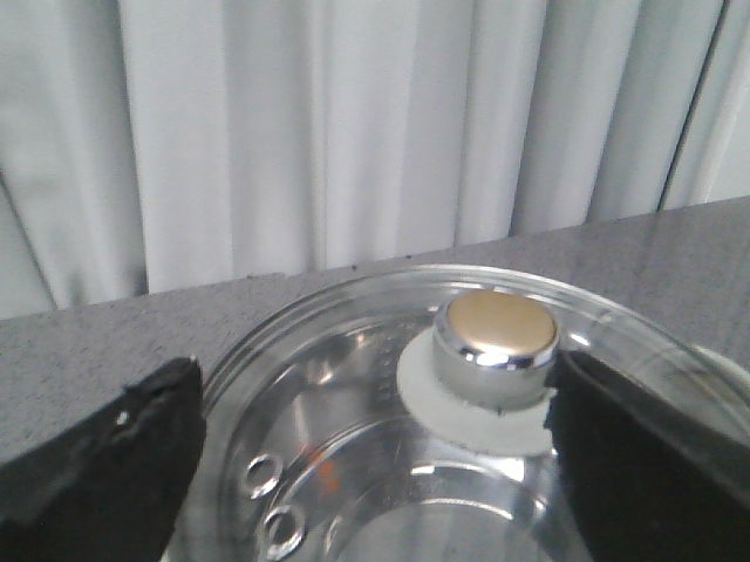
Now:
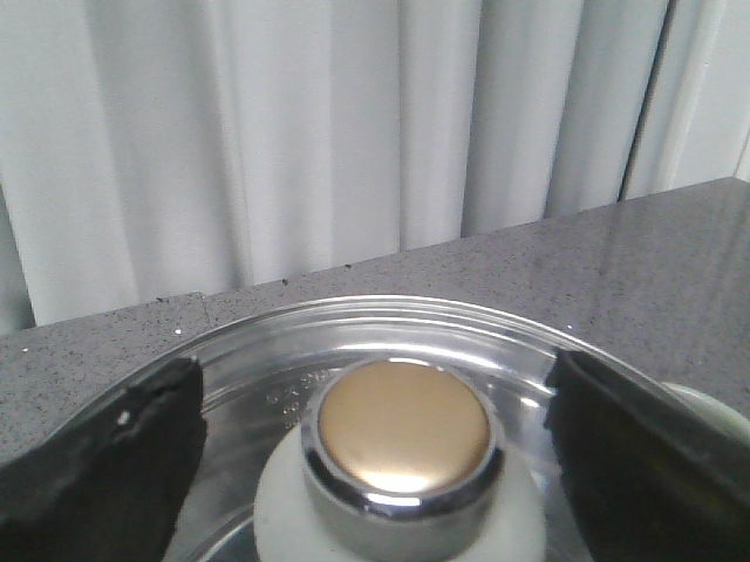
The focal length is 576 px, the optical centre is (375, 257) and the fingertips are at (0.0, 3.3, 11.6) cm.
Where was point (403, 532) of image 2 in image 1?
[500, 378]
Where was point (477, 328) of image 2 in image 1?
[532, 294]
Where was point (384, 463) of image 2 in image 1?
[489, 340]
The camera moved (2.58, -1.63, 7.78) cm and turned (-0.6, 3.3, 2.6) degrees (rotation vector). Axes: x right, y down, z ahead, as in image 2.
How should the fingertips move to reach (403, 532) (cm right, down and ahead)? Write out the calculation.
Same point in image 1: (500, 378)
Lens distortion: small
With the camera's turn undone = (500, 378) rotated by (0.6, -3.3, -2.6) degrees = (471, 365)
Disparity in y = 365 − 532 = -167 px
Pixels from centre = 365 − 257 = 108 px
Depth = (focal length × move down − pixels from centre × move ahead) ÷ disparity = (576 × (-1.63) − 108 × 7.78) ÷ (-167) = (-938.88 − 840.24) ÷ (-167) = -1779.12 ÷ (-167) = 10.7 cm
Right of the camera = (x − centre x) × depth ÷ focal length = (403 − 375) × 10.7 ÷ 576 = 0.5 cm
Down from the camera = (y − centre y) × depth ÷ focal length = (532 − 257) × 10.7 ÷ 576 = 5.1 cm
From the fingertips = (right, down, depth) − fingertips = (0.5, 5.1, 10.7) − (0.0, 3.3, 11.6) = (0.5, 1.8, -0.9) cm
Between the fingers? maybe
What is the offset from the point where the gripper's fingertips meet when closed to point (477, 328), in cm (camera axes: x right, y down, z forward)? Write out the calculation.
Same point in image 1: (532, 294)
Lens distortion: small
With the camera's turn undone = (532, 294) rotated by (0.6, -3.3, -2.6) degrees = (498, 281)
Disparity in y = 281 − 328 = -47 px
Pixels from centre = 281 − 257 = 24 px
Depth = (focal length × move down − pixels from centre × move ahead) ÷ disparity = (576 × (-1.63) − 24 × 7.78) ÷ (-47) = (-938.88 − 186.72) ÷ (-47) = -1125.6 ÷ (-47) = 23.9 cm
Right of the camera = (x − centre x) × depth ÷ focal length = (477 − 375) × 23.9 ÷ 576 = 4.2 cm
Down from the camera = (y − centre y) × depth ÷ focal length = (328 − 257) × 23.9 ÷ 576 = 2.9 cm
From the fingertips = (right, down, depth) − fingertips = (4.2, 2.9, 23.9) − (0.0, 3.3, 11.6) = (4.2, -0.4, 12.3) cm
Between the fingers? no
